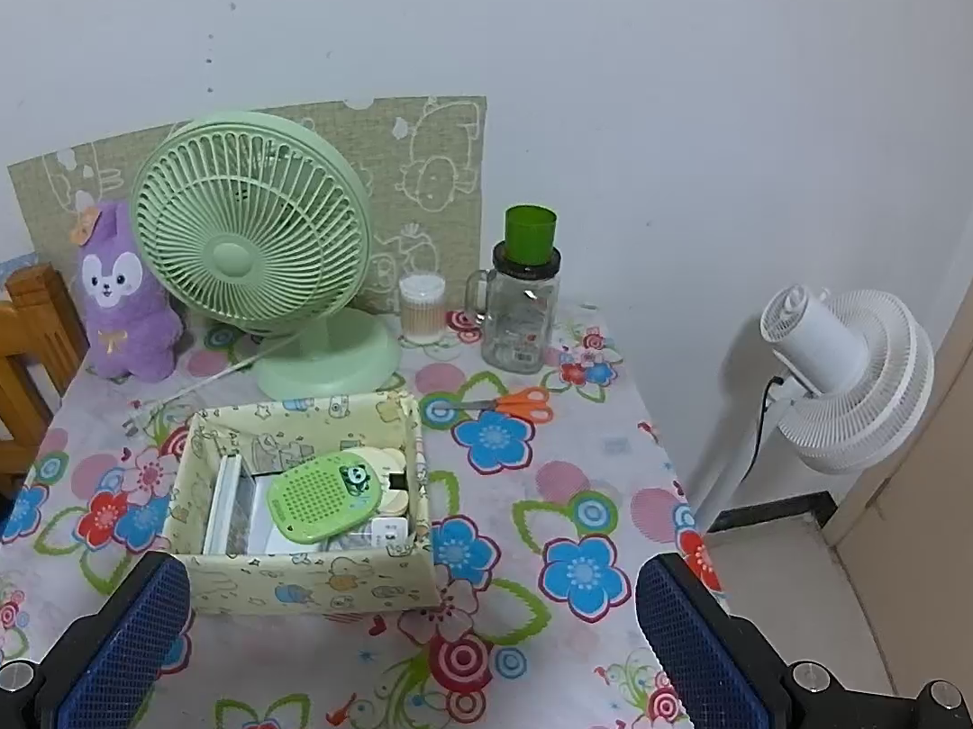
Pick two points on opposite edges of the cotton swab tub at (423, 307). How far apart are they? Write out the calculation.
Actual size ≈ 8.7 cm
Opposite edges: (420, 272), (423, 344)
Size in pixels = √((423 − 420)² + (344 − 272)²) = 72 px
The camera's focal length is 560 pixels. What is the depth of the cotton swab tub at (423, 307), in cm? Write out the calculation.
Distance = focal length × actual size / size in pixels = 560 × 8.7 / 72 = 67.7 cm
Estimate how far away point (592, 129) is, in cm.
57.5
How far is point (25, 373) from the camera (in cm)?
72.9
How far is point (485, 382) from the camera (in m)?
0.623
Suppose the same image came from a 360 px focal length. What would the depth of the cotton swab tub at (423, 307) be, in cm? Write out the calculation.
Distance = focal length × actual size / size in pixels = 360 × 8.7 / 72 = 43.5 cm
